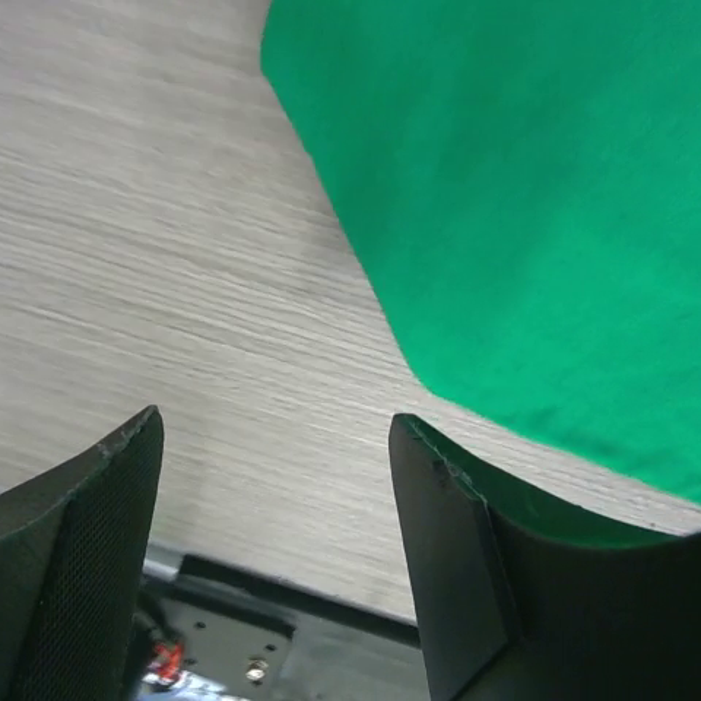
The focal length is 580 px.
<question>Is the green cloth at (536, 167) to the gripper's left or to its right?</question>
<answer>right</answer>
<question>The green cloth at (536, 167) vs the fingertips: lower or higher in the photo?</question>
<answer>higher</answer>
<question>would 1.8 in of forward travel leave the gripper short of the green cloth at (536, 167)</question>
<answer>yep</answer>
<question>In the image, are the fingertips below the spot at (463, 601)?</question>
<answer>nope</answer>
